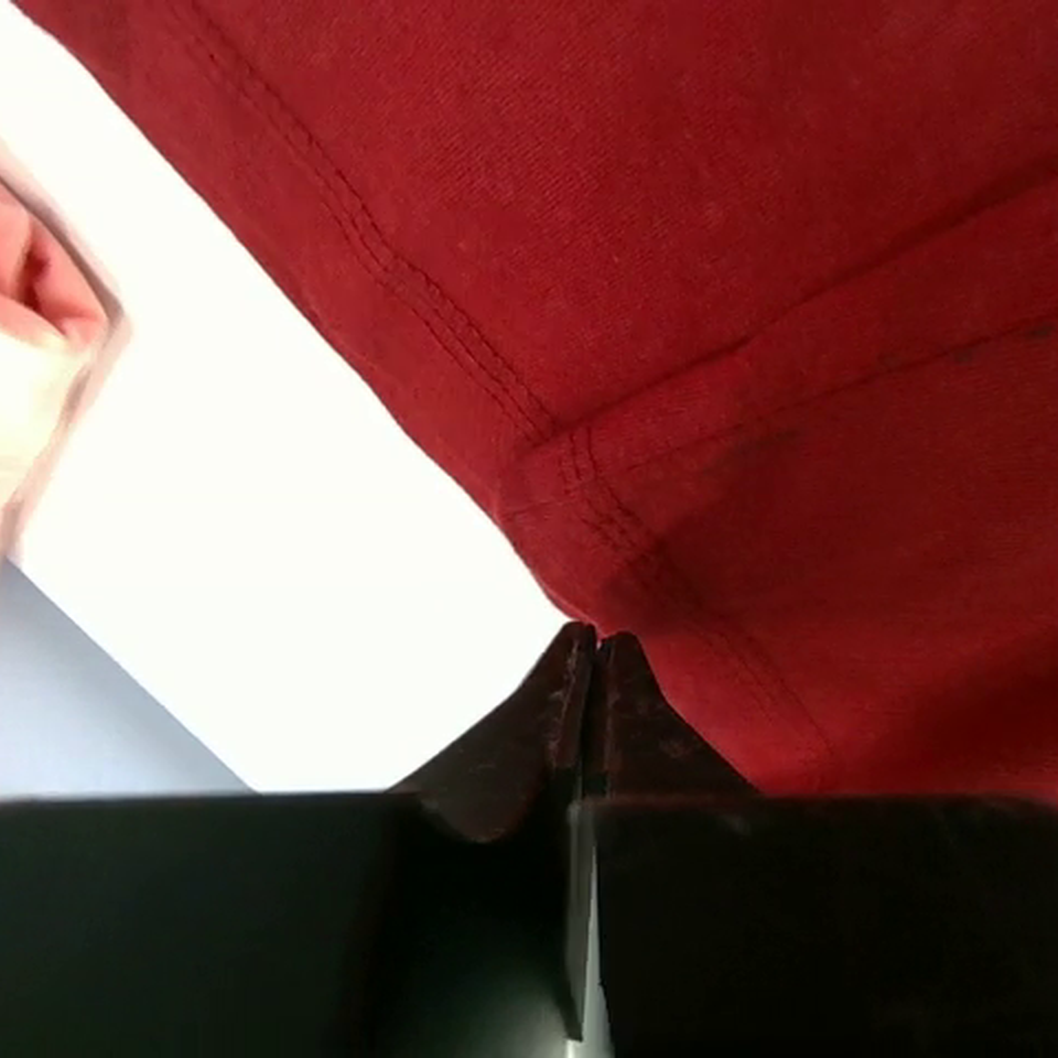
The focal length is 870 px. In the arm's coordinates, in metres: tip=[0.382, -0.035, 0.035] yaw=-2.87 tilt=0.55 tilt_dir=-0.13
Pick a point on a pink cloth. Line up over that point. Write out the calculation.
Pink cloth: at (18, 320)
Going straight down, the gripper lands at: (638, 594)
Gap right in the picture ≈ -0.131 m
Gap up in the picture ≈ 0.033 m
Picture right, in the arm's axes = (cos(yaw), sin(yaw)) = (cos(-2.87), sin(-2.87)) = (-0.963, -0.268)
Picture up, in the arm's axes = (-sin(yaw), cos(yaw)) = (0.268, -0.963)
Move = gap right · picture right + gap up · picture up = -0.131 · (-0.963, -0.268) + 0.033 · (0.268, -0.963) = (0.135, 0.003) m
Target = tip + move = (0.382, -0.035) + (0.135, 0.003) = (0.517, -0.032) m
Length of the move = √(0.135² + 0.003²) = 0.135 m
Lined up to begin with (within 0.02 m)? 0.135 ≥ 0.02, so no
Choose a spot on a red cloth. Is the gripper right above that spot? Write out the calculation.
Red cloth: at (876, 351)
Going straight down, the gripper lands at: (638, 594)
Gap right in the picture ≈ 0.037 m
Gap up in the picture ≈ 0.060 m
Picture right, in the arm's axes = (cos(yaw), sin(yaw)) = (cos(-2.87), sin(-2.87)) = (-0.963, -0.268)
Picture up, in the arm's axes = (-sin(yaw), cos(yaw)) = (0.268, -0.963)
Move = gap right · picture right + gap up · picture up = 0.037 · (-0.963, -0.268) + 0.060 · (0.268, -0.963) = (-0.020, -0.068) m
Target = tip + move = (0.382, -0.035) + (-0.020, -0.068) = (0.362, -0.103) m
Length of the move = √((-0.020)² + (-0.068)²) = 0.071 m
Lined up (within 0.02 m)? 0.071 ≥ 0.02, so no
